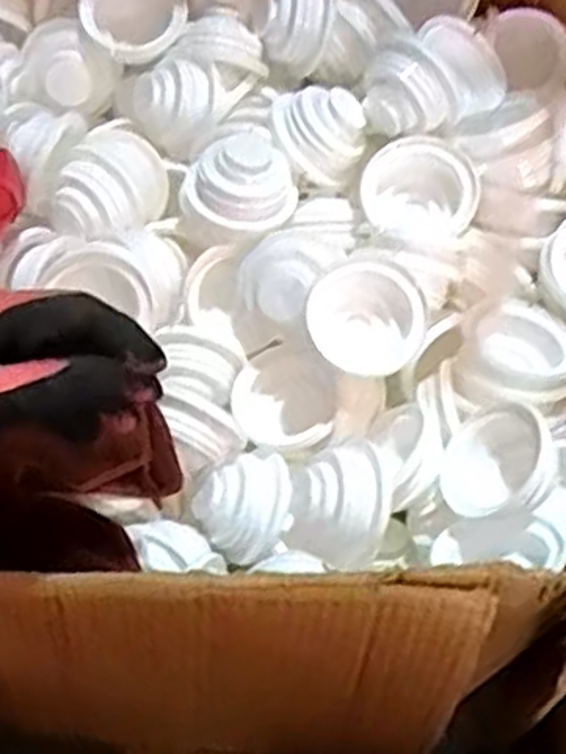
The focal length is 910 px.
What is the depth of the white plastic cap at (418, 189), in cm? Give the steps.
Edge pixels: (357, 189), (480, 189)
Actual span ≈ 8.3 cm
Apparent span = 480 - 357 = 123 px
Depth = focal length * actual span / apparent span = 910 * 8.3 / 123 = 61.4 cm
